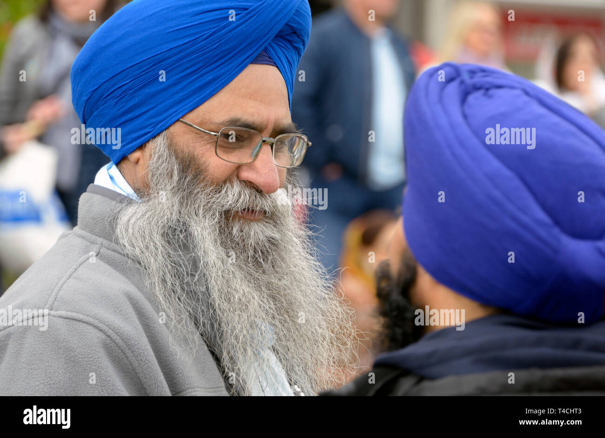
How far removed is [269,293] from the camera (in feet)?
7.50

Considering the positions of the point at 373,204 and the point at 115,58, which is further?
the point at 373,204

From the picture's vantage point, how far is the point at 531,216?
5.07ft

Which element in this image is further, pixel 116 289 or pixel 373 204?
pixel 373 204

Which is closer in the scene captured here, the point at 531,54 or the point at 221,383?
the point at 221,383

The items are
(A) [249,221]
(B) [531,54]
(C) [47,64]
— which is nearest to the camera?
(A) [249,221]

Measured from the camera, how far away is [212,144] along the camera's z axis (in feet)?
7.26

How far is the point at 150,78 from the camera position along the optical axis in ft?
6.91

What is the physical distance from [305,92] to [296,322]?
301 cm

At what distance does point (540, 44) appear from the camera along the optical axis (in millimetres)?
9781

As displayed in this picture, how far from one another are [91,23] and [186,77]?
275 centimetres

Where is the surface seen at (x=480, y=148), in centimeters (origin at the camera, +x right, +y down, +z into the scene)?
(41, -16, 161)

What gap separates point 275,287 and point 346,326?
1.22 feet

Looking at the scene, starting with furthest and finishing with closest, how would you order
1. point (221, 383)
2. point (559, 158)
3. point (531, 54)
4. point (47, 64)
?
point (531, 54) → point (47, 64) → point (221, 383) → point (559, 158)

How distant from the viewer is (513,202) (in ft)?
5.12

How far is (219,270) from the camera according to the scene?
212cm

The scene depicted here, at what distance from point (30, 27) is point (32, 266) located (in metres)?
3.37

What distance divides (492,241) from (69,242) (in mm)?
1160

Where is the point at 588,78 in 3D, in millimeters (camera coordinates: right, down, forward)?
(2695, -1325, 6559)

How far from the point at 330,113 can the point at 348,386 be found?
378 centimetres

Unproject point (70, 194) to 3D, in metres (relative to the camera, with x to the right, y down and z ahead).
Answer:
(-1.54, -0.16, 4.62)

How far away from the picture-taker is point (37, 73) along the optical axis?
462 centimetres
